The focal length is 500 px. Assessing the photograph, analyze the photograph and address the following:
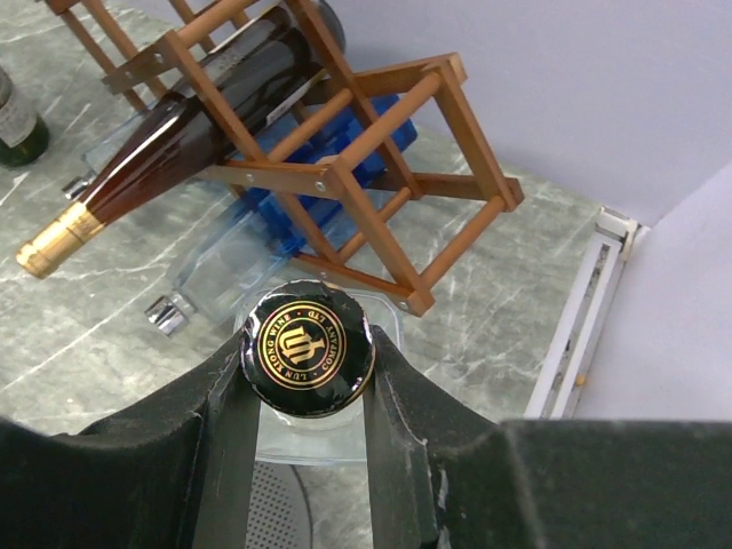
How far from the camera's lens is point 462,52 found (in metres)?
0.492

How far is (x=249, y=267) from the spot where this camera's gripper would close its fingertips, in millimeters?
300

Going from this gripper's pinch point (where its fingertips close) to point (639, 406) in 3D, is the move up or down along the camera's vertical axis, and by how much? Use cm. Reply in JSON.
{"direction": "down", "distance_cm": 8.7}

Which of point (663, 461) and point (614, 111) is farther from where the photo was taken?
point (614, 111)

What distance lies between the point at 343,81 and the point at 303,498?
1.090 ft

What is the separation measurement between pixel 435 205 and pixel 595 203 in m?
0.183

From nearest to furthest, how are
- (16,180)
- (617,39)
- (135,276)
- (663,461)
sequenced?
1. (663,461)
2. (617,39)
3. (135,276)
4. (16,180)

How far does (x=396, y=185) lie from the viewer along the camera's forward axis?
479 millimetres

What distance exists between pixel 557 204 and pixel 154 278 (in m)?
0.448

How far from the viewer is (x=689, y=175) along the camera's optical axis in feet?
1.630

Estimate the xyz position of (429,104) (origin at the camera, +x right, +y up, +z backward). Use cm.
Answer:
(7.1, 19.1, -56.4)

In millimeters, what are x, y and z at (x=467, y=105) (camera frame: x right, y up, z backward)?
(68, 115, -341)

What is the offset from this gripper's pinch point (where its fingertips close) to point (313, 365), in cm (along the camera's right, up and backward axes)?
(0.4, -0.2, 3.8)

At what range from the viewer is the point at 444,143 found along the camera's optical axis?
1.919ft

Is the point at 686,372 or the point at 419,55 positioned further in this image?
the point at 419,55

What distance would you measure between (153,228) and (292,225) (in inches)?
7.09

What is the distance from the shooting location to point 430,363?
491 mm

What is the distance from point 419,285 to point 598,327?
11.85 inches

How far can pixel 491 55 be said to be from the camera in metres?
0.481

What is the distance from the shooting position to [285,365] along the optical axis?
4.32 inches

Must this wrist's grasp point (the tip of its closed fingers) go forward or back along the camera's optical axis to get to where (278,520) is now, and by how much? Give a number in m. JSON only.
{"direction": "forward", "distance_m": 0.220}

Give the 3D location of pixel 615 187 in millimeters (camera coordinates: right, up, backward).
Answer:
(268, 94, -550)

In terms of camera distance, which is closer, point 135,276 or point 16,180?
point 135,276

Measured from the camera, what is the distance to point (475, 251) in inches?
21.31

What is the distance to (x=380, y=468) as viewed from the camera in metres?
0.096

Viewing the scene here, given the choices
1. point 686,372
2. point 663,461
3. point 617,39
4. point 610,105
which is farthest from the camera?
point 610,105

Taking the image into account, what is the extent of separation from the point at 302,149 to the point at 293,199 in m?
0.080
